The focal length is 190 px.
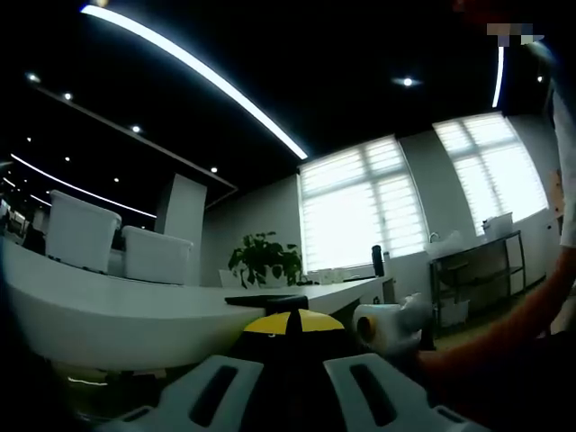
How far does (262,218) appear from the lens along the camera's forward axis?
376.2 centimetres

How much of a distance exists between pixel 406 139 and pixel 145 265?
3.54 metres

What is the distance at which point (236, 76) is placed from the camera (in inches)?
73.30

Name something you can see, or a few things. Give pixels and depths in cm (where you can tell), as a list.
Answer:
- potted plant (263, 258): 105.2 cm
- table (108, 310)

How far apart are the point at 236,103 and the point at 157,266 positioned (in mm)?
1867

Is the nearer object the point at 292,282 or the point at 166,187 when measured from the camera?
the point at 292,282

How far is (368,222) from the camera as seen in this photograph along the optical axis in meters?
2.63

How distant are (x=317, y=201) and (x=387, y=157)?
4.655 ft

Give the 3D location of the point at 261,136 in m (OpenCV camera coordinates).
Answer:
(-0.550, -1.366, 2.964)

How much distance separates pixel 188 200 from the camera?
11.449ft

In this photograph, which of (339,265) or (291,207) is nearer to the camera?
(339,265)

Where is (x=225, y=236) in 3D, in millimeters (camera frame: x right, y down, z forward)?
(-1607, 435, 4239)

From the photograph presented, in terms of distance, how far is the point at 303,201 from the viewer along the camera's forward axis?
3.40 metres

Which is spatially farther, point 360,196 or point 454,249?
point 360,196

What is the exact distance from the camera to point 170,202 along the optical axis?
309.4 cm

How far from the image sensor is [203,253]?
4.54m

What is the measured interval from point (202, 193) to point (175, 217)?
35.79 inches

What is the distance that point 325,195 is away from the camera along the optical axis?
125.05 inches
